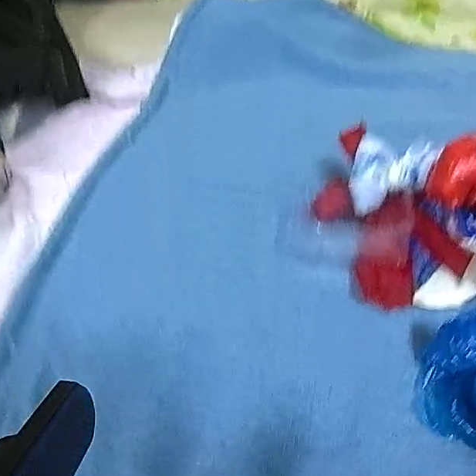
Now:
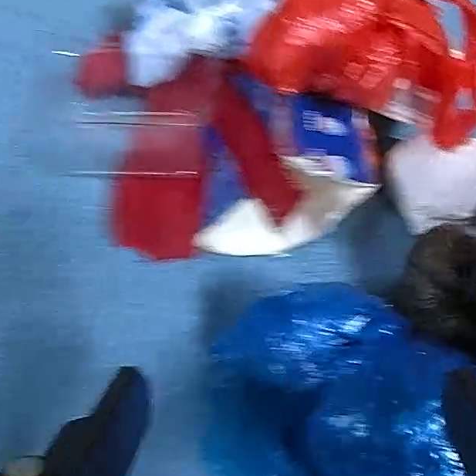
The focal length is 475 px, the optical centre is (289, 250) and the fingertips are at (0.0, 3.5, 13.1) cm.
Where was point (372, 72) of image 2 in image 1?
out of view
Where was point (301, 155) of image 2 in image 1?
[467, 241]
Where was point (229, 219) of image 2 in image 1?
[430, 281]
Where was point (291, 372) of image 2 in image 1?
[463, 361]
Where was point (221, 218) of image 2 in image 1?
[425, 281]
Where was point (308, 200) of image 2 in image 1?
[475, 263]
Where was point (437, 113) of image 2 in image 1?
out of view
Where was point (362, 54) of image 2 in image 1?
out of view
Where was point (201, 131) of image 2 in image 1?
[405, 234]
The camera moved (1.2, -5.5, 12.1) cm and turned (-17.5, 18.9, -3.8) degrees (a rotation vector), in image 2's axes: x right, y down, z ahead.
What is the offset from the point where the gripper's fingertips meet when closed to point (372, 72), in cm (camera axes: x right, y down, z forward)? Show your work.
Match in image 1: out of view, so can't triangulate
Depth: about 15.5 cm
Right of the camera: about 2.9 cm
Down from the camera: about -6.2 cm
Offset = (right, down, depth) - fingertips = (2.9, -6.2, 15.5) - (0.0, 3.5, 13.1) = (2.9, -9.7, 2.4) cm
Would closing now pinch that exact spot? no
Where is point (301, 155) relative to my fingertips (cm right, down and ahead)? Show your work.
Match in image 1: (467, 241)
Lens distortion: too large to triangulate
Depth: about 15.4 cm
Right of the camera = (x - centre x) * depth / focal length = (301 - 289) * 15.4 / 475 = 0.4 cm
Down from the camera = (y - centre y) * depth / focal length = (155 - 250) * 15.4 / 475 = -3.1 cm
Offset = (right, down, depth) - fingertips = (0.4, -3.1, 15.4) - (0.0, 3.5, 13.1) = (0.4, -6.6, 2.3) cm
Would closing now pinch that exact spot? no
